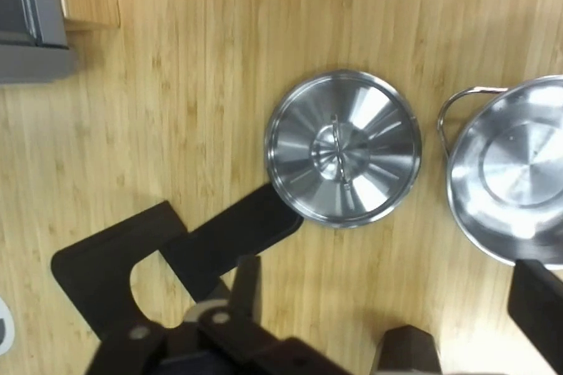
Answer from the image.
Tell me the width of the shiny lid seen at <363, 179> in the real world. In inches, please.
~4.8 in
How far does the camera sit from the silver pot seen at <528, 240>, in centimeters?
~31.9 cm
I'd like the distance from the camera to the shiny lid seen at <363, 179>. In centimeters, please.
~36.0 cm
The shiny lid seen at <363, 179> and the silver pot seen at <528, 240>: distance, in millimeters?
~126 mm
